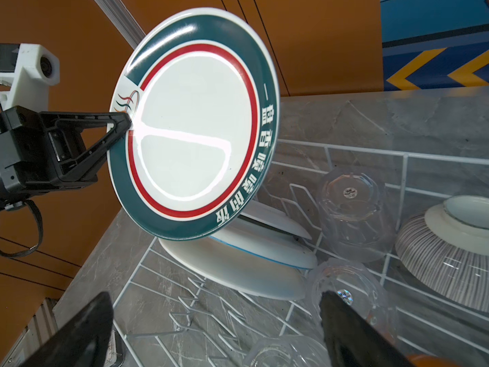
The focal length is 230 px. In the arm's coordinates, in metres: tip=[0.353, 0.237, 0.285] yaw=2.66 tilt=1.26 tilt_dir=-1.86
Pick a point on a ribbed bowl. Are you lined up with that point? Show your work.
Ribbed bowl: at (469, 257)
Where the gripper would land if it went straight down: (312, 351)
Gap right in the image ≈ 0.144 m
Gap up in the image ≈ 0.054 m
Image right, in the arm's axes = (cos(yaw), sin(yaw)) = (cos(2.66), sin(2.66)) = (-0.886, 0.463)
Image up, in the arm's axes = (-sin(yaw), cos(yaw)) = (-0.463, -0.886)
Move = gap right * image right + gap up * image up = 0.144 * (-0.886, 0.463) + 0.054 * (-0.463, -0.886) = (-0.153, 0.019) m
Goal = tip + move = (0.353, 0.237) + (-0.153, 0.019) = (0.200, 0.256) m
Length of the move = sqrt((-0.153)^2 + 0.019^2) = 0.154 m
Lined up (within 0.02 m)? 0.154 >= 0.02, so no
